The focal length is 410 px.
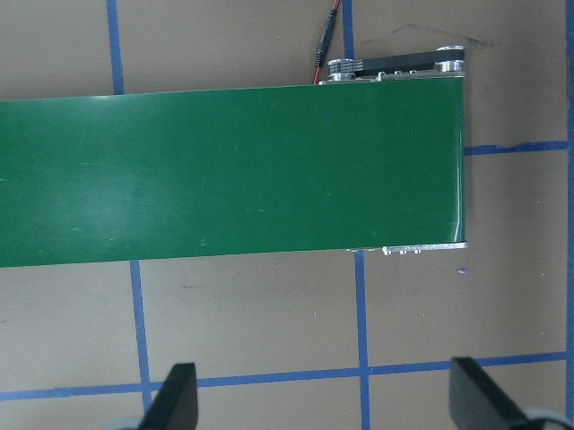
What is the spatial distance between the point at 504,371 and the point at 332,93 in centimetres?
37.2

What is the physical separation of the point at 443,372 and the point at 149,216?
14.41 inches

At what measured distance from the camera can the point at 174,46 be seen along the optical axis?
0.429 meters

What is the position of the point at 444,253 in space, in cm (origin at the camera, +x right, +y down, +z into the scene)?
(17.1, 4.4, 46.0)

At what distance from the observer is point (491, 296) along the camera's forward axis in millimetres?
467

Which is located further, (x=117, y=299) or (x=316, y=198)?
(x=117, y=299)

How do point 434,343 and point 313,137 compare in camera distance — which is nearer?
point 313,137

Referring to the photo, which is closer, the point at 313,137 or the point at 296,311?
the point at 313,137

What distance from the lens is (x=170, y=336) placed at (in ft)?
1.517

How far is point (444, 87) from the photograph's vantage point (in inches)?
14.75

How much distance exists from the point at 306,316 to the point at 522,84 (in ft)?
1.127

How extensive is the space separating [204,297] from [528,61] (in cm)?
43.3

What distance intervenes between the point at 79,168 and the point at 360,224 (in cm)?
26.2

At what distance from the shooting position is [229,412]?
47.3 cm

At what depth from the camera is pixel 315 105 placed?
374 mm

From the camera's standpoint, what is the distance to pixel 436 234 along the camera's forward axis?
1.269 feet

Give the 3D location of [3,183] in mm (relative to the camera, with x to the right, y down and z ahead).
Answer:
(-261, -28, 375)

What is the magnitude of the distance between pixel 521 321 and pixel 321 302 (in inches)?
9.04

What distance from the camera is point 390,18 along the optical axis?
0.432 meters

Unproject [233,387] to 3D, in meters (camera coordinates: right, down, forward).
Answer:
(-0.065, 0.197, 0.470)

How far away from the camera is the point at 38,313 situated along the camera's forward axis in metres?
0.456
